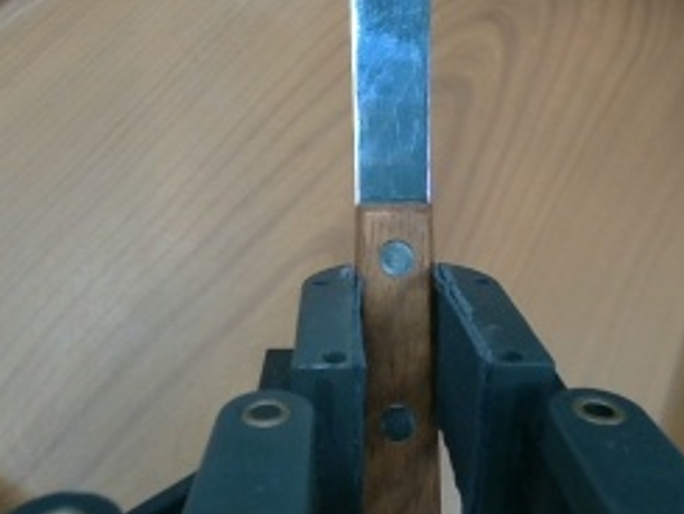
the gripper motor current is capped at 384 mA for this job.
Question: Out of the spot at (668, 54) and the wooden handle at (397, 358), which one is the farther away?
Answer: spot at (668, 54)

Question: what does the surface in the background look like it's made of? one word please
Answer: wood

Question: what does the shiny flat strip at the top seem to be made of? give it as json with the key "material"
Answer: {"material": "metal"}

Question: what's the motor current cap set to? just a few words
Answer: capped at 384 mA

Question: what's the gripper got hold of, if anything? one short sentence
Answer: it's holding the wooden handle of a tool with a flat metal blade.

